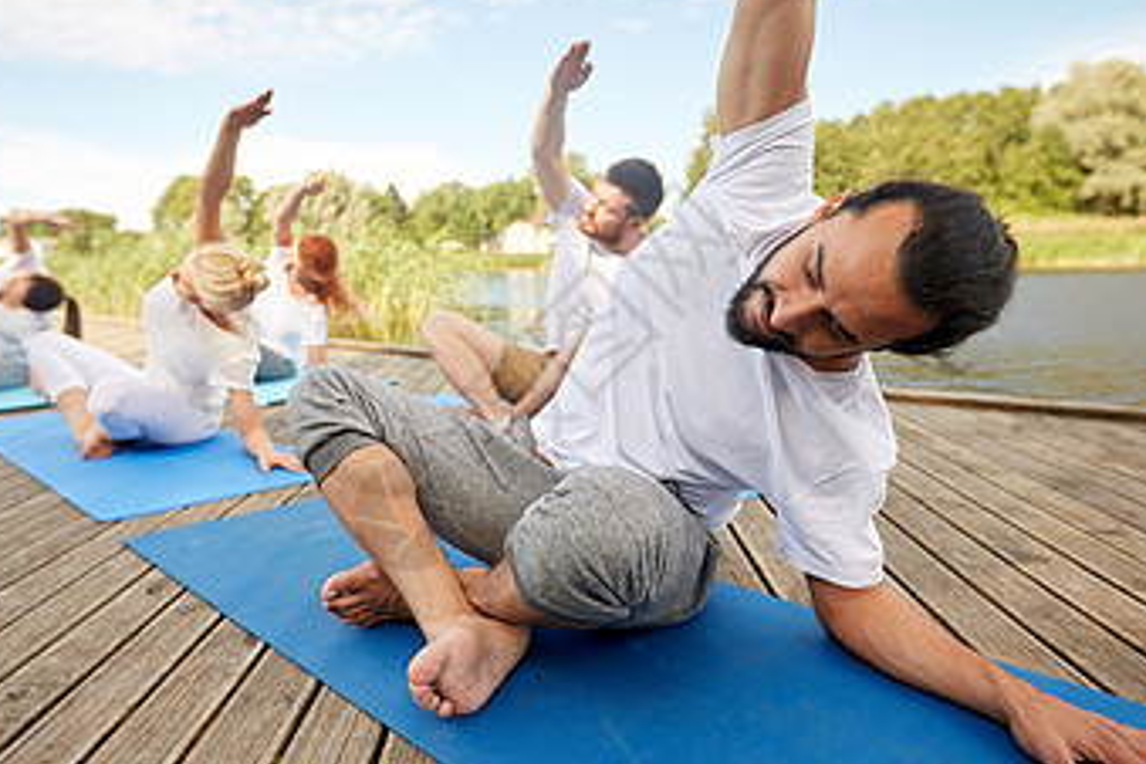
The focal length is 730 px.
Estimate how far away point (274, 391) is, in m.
3.875
